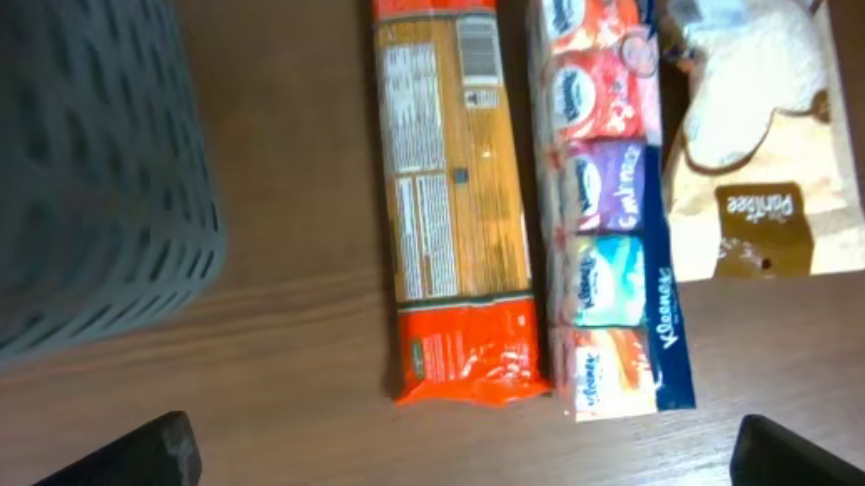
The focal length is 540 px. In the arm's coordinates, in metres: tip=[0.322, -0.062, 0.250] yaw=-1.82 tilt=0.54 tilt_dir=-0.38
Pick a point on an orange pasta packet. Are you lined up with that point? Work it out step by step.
Orange pasta packet: pixel (465, 296)
Where the gripper would land: (438, 343)
Offset right in the image ≈ 0.015 m
Offset up in the image ≈ 0.029 m
Image right, in the arm's axes = (cos(yaw), sin(yaw)) = (cos(-1.82), sin(-1.82)) = (-0.247, -0.969)
Image up, in the arm's axes = (-sin(yaw), cos(yaw)) = (0.969, -0.247)
Move = offset right × image right + offset up × image up = 0.015 × (-0.247, -0.969) + 0.029 × (0.969, -0.247) = (0.024, -0.022) m
Goal = tip + move = (0.322, -0.062) + (0.024, -0.022) = (0.346, -0.084) m
Distance to move = √(0.024² + (-0.022)²) = 0.033 m
Lined up (within 0.02 m)? 0.033 ≥ 0.02, so no
